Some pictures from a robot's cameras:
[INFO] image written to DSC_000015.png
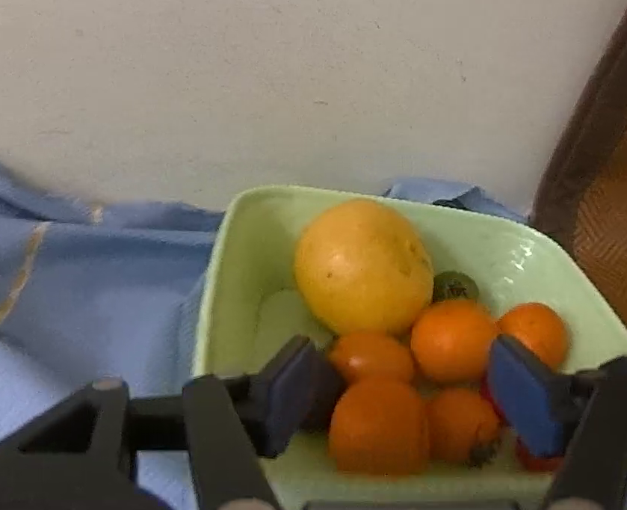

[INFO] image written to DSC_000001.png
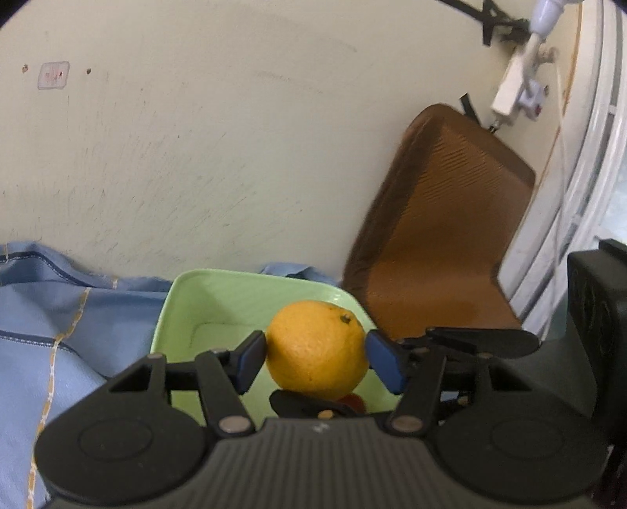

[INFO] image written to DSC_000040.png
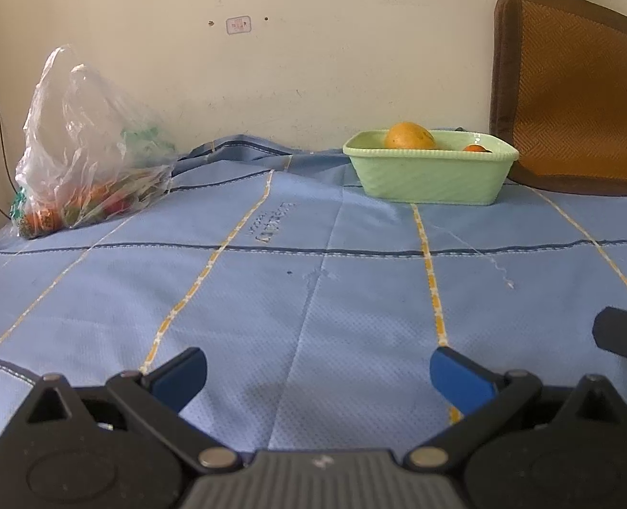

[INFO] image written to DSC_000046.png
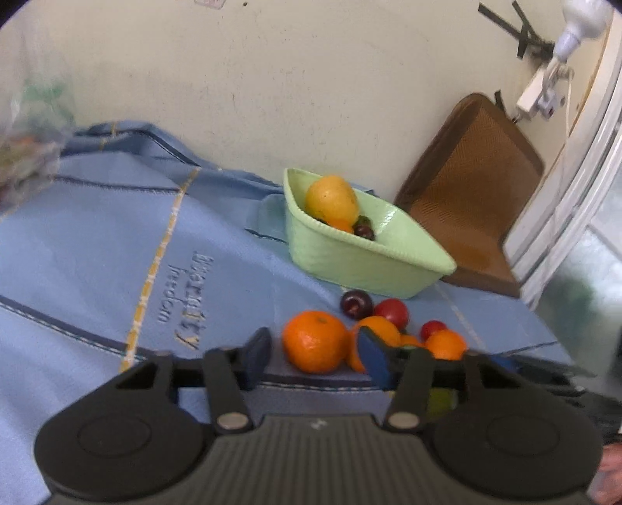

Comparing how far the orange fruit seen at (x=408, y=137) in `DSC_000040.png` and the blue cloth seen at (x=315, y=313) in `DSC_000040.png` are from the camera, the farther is the orange fruit.
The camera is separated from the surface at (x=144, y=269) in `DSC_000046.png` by 0.170 m.
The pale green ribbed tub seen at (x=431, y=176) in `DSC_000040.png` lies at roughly 0.310 m from the camera.
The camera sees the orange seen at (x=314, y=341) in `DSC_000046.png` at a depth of 0.153 m.
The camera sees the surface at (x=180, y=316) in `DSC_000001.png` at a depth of 0.218 m.
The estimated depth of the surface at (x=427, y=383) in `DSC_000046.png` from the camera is 0.077 m.
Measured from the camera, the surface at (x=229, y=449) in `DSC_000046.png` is 0.048 m away.
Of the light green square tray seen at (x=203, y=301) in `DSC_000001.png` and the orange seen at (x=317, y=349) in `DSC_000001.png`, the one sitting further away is the light green square tray.
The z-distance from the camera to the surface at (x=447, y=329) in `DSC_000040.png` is 0.180 m.
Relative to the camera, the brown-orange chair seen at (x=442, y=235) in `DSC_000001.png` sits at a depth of 0.374 m.
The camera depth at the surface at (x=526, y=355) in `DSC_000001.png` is 0.129 m.
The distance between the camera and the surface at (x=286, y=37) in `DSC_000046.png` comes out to 0.249 m.
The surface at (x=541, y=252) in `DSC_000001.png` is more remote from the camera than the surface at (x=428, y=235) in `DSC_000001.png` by 0.131 m.
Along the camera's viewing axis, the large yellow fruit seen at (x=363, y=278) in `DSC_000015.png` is 0.231 m out.
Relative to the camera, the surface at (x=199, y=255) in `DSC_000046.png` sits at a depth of 0.206 m.
